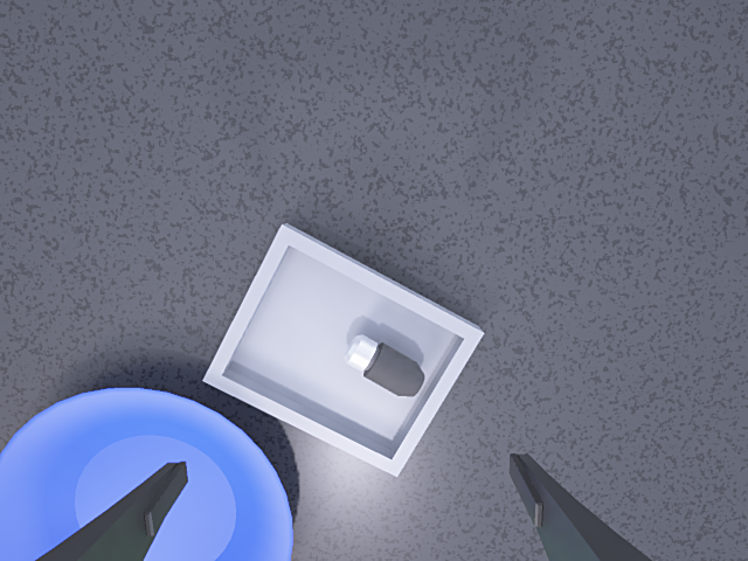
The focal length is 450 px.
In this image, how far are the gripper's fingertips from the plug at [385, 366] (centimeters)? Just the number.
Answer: 9.7
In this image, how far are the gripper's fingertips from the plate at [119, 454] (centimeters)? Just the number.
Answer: 18.9
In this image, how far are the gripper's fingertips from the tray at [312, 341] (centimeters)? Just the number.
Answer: 11.9
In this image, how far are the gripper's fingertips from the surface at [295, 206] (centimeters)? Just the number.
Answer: 14.4
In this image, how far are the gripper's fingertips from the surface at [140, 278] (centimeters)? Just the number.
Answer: 17.1
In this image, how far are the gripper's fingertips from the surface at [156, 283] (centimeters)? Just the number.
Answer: 16.5
